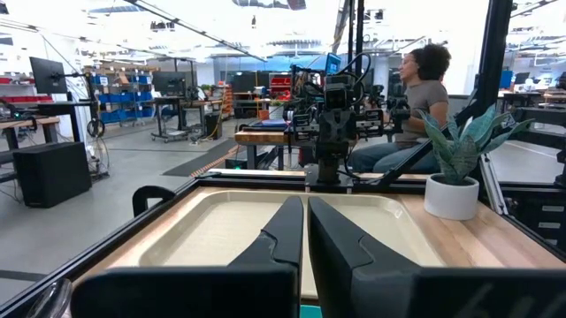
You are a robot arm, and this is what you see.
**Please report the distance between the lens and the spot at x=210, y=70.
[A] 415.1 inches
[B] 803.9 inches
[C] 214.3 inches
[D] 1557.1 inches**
C

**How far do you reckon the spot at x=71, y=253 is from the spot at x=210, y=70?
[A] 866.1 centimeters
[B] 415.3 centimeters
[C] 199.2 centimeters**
B

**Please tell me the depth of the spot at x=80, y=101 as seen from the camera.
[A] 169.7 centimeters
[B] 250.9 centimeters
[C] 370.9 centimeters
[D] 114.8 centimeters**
C

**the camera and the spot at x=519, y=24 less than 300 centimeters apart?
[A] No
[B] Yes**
A

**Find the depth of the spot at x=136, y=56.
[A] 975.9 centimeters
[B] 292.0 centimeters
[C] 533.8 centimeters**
C

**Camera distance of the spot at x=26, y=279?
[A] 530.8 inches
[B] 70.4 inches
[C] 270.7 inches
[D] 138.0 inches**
B

